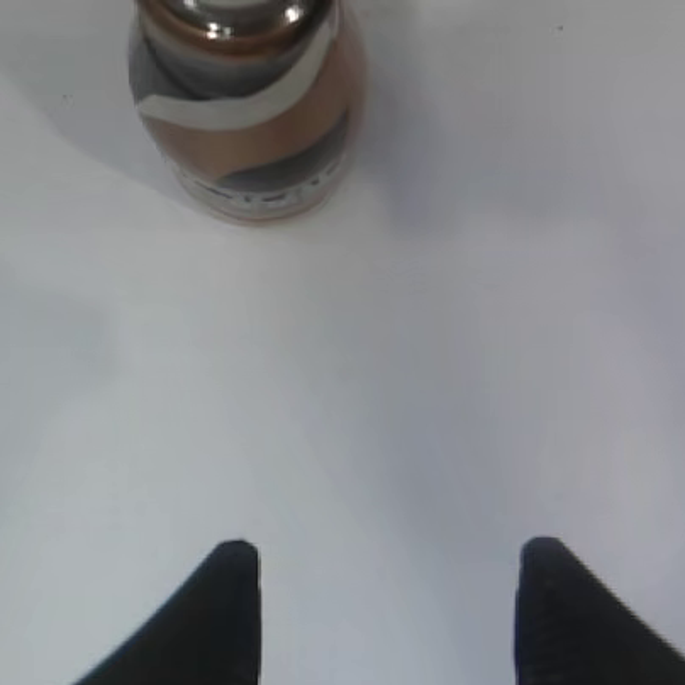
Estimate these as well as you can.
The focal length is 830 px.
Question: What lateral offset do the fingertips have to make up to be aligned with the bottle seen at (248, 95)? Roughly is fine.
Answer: left: 28mm

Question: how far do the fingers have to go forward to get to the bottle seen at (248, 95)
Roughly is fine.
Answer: approximately 75mm

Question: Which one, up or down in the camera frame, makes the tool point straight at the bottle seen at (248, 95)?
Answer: up

